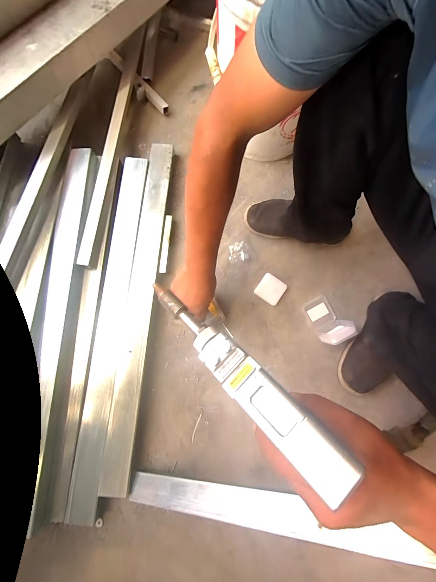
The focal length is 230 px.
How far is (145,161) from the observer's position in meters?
0.62

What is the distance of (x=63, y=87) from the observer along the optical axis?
0.55 metres

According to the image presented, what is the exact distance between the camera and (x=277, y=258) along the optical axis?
23.95 inches

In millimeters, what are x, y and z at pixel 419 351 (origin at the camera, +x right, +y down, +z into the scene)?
(325, 98, 375)

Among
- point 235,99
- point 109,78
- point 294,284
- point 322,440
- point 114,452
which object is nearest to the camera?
point 322,440

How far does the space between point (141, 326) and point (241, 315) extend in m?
0.24

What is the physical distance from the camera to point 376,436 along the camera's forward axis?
194mm

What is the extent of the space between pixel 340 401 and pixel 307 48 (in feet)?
1.97

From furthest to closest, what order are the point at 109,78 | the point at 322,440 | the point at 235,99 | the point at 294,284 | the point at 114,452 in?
the point at 109,78
the point at 294,284
the point at 114,452
the point at 235,99
the point at 322,440

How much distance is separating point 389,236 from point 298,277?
0.20 m

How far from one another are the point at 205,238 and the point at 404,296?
43.7 cm

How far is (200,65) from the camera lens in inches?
29.11

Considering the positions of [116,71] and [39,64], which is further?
[116,71]

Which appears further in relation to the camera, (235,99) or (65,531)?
(65,531)

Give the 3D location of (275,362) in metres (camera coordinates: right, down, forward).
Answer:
(0.136, 0.169, 0.544)

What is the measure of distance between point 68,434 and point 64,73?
2.654ft

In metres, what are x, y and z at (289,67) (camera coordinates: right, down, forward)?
(0.065, -0.201, 0.209)

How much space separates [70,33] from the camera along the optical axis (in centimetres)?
52.0

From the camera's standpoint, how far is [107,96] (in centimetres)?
74.0

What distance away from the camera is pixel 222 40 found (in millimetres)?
461

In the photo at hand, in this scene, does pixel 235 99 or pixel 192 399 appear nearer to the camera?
pixel 235 99

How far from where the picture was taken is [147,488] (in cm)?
46.4

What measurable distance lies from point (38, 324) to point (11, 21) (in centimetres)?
66.2
